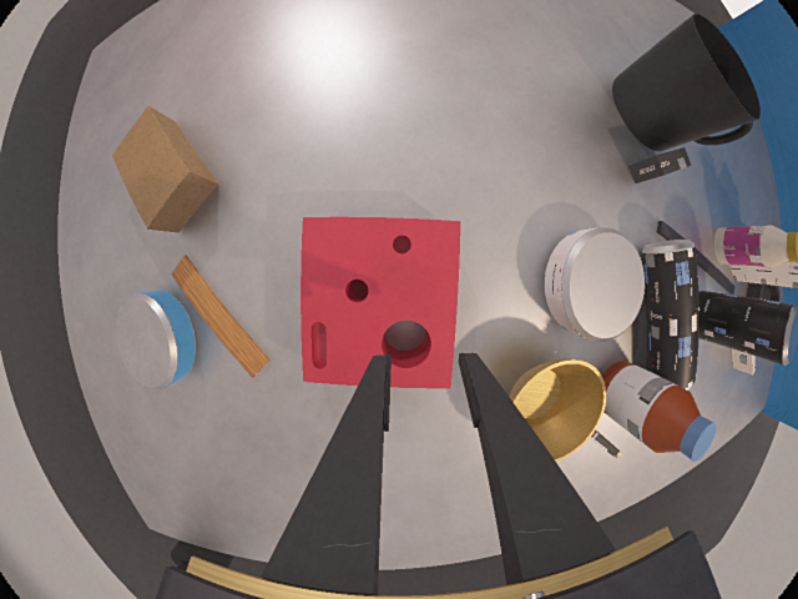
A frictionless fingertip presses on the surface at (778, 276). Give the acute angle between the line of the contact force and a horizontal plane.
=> Around 0°
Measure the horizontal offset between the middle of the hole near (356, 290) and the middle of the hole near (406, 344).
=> Around 44 mm
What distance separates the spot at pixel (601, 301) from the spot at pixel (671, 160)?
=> Around 151 mm
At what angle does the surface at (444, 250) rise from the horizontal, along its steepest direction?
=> Around 0°
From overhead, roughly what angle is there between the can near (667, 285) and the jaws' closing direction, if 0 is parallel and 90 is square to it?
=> Around 77°
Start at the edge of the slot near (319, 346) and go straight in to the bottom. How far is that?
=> Around 5 mm
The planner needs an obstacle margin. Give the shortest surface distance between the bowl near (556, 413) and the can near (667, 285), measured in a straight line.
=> Around 79 mm
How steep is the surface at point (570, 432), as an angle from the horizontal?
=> Around 68°
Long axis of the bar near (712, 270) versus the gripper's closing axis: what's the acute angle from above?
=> Around 19°
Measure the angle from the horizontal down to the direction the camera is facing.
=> Around 83°
